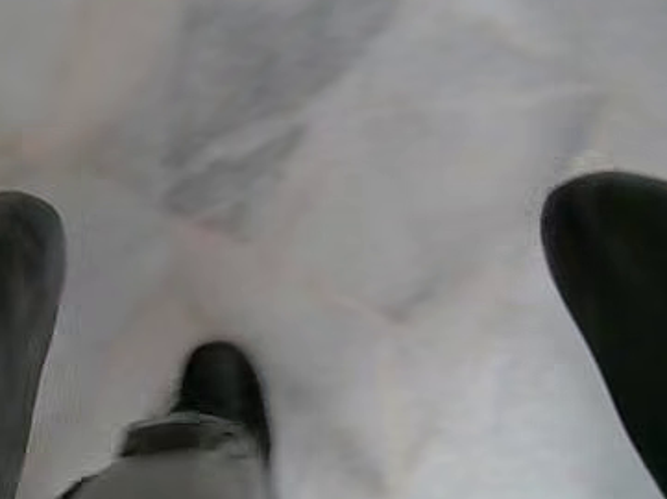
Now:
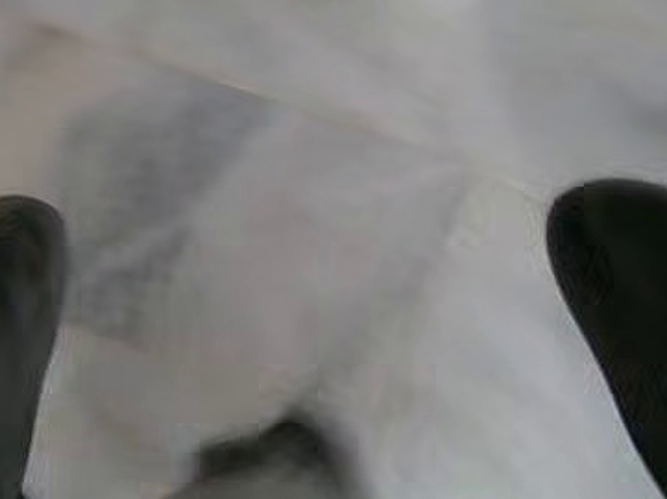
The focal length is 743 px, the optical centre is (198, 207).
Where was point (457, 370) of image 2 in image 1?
hidden
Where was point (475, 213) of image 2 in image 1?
[605, 136]
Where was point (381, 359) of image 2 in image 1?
[492, 273]
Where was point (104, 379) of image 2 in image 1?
[202, 269]
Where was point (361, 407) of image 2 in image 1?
[466, 318]
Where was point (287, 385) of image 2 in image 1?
[392, 290]
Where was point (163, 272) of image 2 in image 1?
[274, 166]
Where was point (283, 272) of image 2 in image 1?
[400, 177]
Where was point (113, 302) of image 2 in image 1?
[219, 192]
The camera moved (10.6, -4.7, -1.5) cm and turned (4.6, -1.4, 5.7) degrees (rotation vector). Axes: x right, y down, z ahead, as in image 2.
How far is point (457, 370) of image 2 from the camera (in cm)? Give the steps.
Same point in image 1: hidden, so can't triangulate
Depth ≈ 57.1 cm
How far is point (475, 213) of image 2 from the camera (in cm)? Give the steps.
Same point in image 1: (605, 136)
Lens distortion: small
Corrected for the turn = (605, 136) rotated by (-4.6, 1.4, -5.7) degrees = (620, 154)
Parallax in x = 620 - 475 = 145 px
Pixels from centre = 620 - 198 = 422 px
Depth = (focal length · move right - pixels from centre · move ahead) / parallax = (743 · 10.6 - 422 · (-1.5)) / 145 = (7875.8 - (-633)) / 145 = 8508.8 / 145 = 58.7 cm
